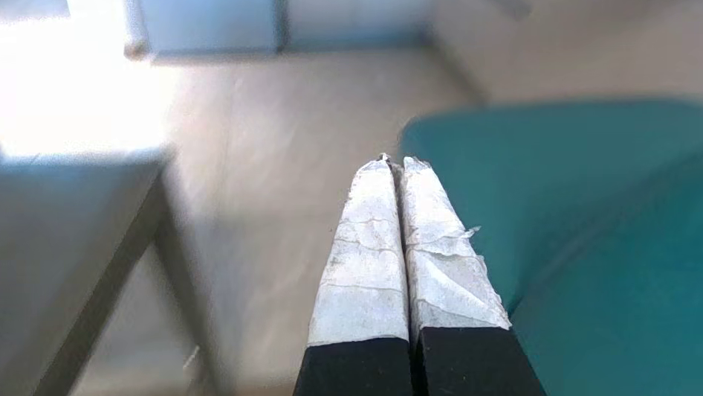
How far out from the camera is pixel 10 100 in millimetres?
1900

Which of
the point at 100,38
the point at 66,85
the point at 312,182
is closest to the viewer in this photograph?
the point at 312,182

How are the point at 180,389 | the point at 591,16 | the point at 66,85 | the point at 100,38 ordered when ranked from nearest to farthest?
the point at 180,389, the point at 591,16, the point at 66,85, the point at 100,38

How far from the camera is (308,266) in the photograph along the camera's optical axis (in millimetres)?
1231

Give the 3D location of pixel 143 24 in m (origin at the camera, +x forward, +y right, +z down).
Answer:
(2.188, -0.946, -0.783)

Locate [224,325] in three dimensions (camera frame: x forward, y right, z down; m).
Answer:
(1.075, -0.283, 0.285)

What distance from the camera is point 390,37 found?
249.6 cm

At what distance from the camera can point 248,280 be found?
3.902 ft

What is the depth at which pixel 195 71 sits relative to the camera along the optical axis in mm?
2184

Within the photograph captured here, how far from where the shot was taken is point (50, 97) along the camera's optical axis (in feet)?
6.319

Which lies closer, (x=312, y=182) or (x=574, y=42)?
(x=574, y=42)

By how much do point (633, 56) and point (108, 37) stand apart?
240.3 centimetres

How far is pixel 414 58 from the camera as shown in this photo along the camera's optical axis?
2398 millimetres

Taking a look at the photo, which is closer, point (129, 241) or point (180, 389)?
point (129, 241)

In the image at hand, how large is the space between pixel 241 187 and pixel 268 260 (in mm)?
336

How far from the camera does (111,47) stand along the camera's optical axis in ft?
7.778

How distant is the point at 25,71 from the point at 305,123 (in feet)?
4.353

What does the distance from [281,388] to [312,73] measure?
1.580m

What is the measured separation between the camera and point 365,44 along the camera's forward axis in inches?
98.20

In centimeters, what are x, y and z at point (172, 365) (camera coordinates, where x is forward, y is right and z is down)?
(98.9, -36.8, 34.6)

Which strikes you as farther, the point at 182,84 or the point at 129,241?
the point at 182,84

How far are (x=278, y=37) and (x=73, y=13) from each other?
133.8 cm

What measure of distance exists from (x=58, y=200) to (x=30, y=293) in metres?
0.125
